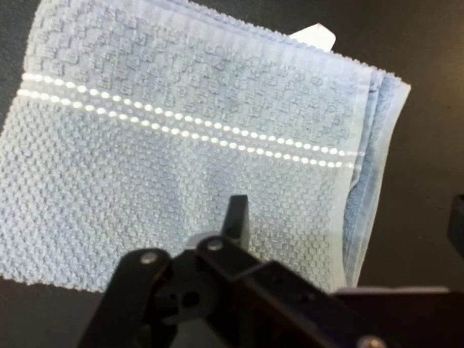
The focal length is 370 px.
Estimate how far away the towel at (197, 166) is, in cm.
21.6
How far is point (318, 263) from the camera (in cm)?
23.1
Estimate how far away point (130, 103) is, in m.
0.207
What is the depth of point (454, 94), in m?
0.268
